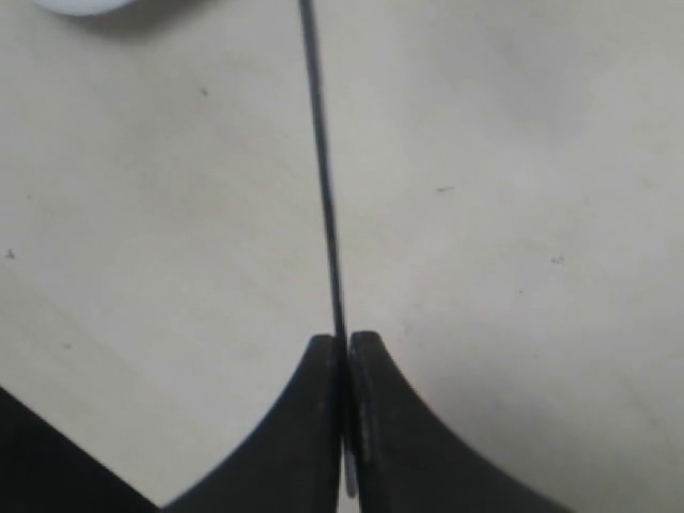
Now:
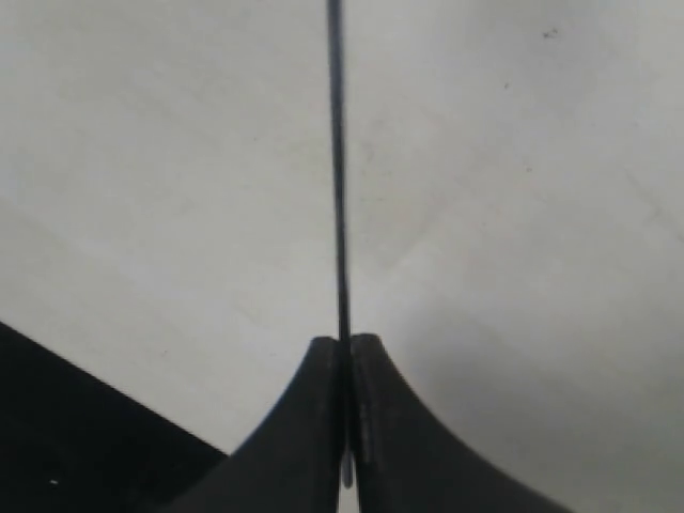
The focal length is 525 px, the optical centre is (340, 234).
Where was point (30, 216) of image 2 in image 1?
[109, 343]
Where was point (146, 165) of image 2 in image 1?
[219, 313]
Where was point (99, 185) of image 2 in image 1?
[176, 325]
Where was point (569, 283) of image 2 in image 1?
[560, 442]
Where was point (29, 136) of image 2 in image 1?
[123, 281]
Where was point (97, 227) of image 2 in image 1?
[167, 358]
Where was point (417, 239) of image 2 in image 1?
[438, 394]
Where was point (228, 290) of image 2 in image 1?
hidden
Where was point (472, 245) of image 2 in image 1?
[483, 403]
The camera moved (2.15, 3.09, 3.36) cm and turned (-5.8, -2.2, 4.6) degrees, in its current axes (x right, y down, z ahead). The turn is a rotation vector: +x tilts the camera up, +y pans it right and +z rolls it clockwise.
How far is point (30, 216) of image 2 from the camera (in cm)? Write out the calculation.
Same point in image 1: (109, 343)
Lens distortion: small
Corrected for the turn = (109, 343) rotated by (5.8, 2.2, -4.6) degrees = (143, 304)
Shift in x = 143 - 30 = 113 px
Pixels from centre = 143 - 340 = -197 px
Depth = (focal length * move right - pixels from centre * move ahead) / shift = (525 * 2.15 - (-197) * 3.36) / 113 = (1128.75 - (-661.92)) / 113 = 1790.67 / 113 = 15.8 cm
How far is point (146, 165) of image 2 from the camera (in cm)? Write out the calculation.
Same point in image 1: (219, 313)
Lens distortion: small
Corrected for the turn = (219, 313) rotated by (5.8, 2.2, -4.6) degrees = (246, 267)
Shift in y = 267 - 165 = 102 px
Pixels from centre = 267 - 234 = 33 px
Depth = (focal length * move down - pixels from centre * move ahead) / shift = (525 * 3.09 - 33 * 3.36) / 102 = (1622.25 - 110.88) / 102 = 1511.37 / 102 = 14.8 cm
